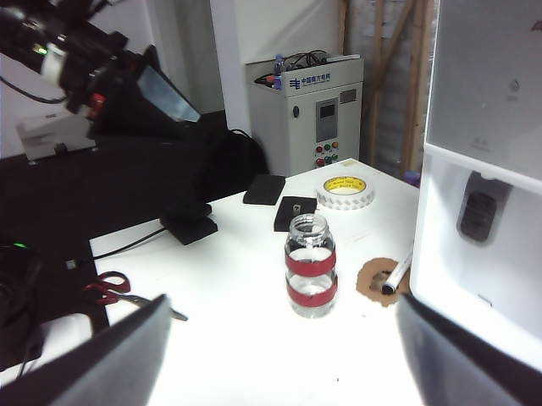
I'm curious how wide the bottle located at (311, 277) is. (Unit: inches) 2.2
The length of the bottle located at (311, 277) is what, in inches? 5.3
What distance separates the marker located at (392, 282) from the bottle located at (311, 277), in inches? 5.5
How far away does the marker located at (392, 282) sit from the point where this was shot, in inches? 20.8
